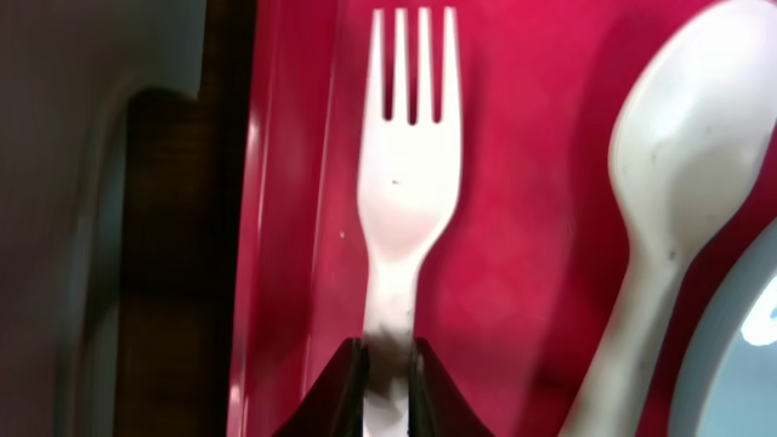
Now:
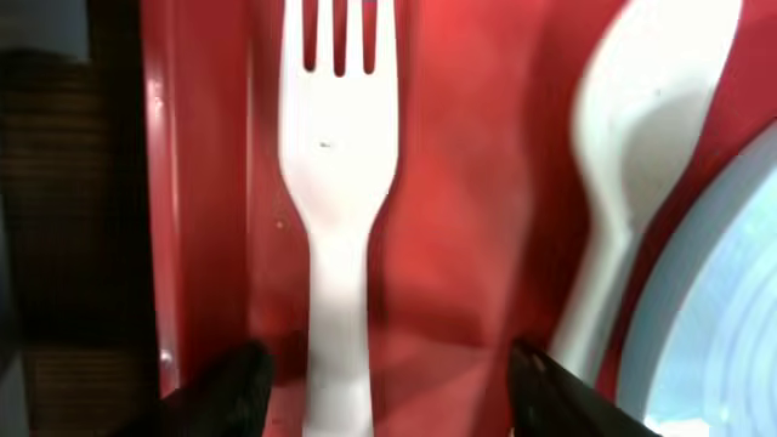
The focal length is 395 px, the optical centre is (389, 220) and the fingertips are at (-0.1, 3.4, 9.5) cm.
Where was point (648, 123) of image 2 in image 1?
[700, 160]
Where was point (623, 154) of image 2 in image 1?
[669, 188]
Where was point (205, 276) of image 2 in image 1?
[277, 275]
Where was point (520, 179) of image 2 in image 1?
[566, 209]
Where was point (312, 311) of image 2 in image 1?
[366, 324]
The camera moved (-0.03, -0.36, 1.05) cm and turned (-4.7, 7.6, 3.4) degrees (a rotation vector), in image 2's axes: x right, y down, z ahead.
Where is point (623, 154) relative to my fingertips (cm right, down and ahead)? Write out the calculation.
In image 1: (669, 188)
Lens distortion: small
Without the rotation = (669, 188) rotated by (4.7, -7.6, -3.4) degrees = (596, 145)
Parallax in x = 596 − 623 = -27 px
Pixels from centre = 596 − 389 = 207 px
Depth = (focal length × move right − pixels from centre × move ahead) / parallax = (395 × (-0.03) − 207 × 1.05) / (-27) = (-11.85 − 217.35) / (-27) = -229.2 / (-27) = 8.5 cm
Right of the camera = (x − centre x) × depth / focal length = (623 − 389) × 8.5 / 395 = 5.0 cm
Down from the camera = (y − centre y) × depth / focal length = (154 − 220) × 8.5 / 395 = -1.4 cm
From the fingertips = (right, down, depth) − fingertips = (5.0, -1.4, 8.5) − (-0.1, 3.4, 9.5) = (5.1, -4.8, -1.0) cm
Would the fingertips close on that exact spot? no
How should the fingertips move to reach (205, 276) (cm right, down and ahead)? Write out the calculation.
In image 1: (277, 275)
Lens distortion: small
Without the rotation = (277, 275) rotated by (4.7, -7.6, -3.4) degrees = (222, 252)
Parallax in y = 252 − 276 = -24 px
Pixels from centre = 252 − 220 = 32 px
Depth = (focal length × move down − pixels from centre × move ahead) / parallax = (395 × (-0.36) − 32 × 1.05) / (-24) = (-142.2 − 33.6) / (-24) = -175.8 / (-24) = 7.3 cm
Right of the camera = (x − centre x) × depth / focal length = (205 − 389) × 7.3 / 395 = -3.4 cm
Down from the camera = (y − centre y) × depth / focal length = (276 − 220) × 7.3 / 395 = 1.0 cm
From the fingertips = (right, down, depth) − fingertips = (-3.4, 1.0, 7.3) − (-0.1, 3.4, 9.5) = (-3.3, -2.4, -2.2) cm
Would the fingertips close on that exact spot? no
